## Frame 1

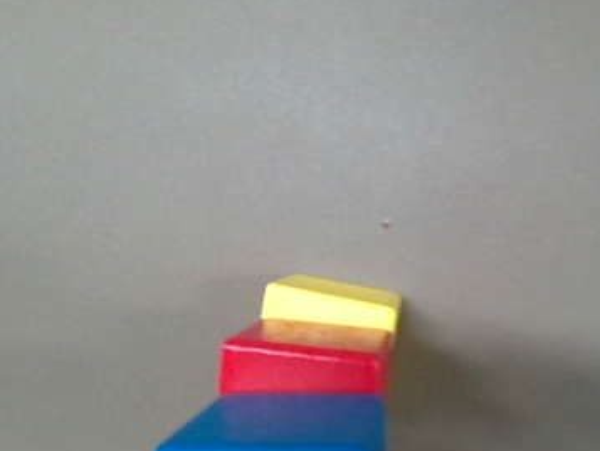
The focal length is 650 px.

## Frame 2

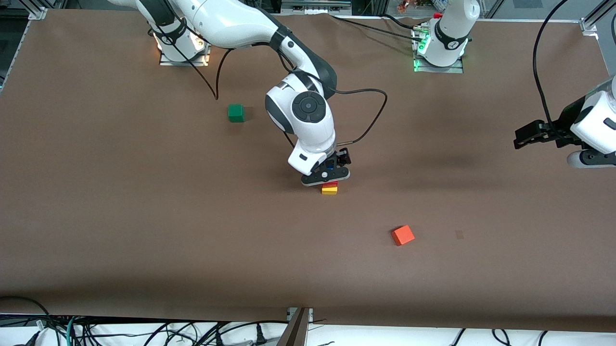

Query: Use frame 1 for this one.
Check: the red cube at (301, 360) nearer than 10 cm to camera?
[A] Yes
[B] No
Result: [B] No
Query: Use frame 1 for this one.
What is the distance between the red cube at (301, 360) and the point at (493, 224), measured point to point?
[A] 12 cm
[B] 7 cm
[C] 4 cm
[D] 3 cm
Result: [A] 12 cm
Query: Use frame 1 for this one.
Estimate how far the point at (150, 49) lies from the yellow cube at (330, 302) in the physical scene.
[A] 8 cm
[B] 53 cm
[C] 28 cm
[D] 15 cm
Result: [D] 15 cm
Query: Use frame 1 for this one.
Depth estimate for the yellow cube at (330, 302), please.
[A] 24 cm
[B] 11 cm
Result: [A] 24 cm
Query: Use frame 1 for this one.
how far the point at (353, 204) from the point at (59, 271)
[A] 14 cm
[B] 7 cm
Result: [A] 14 cm
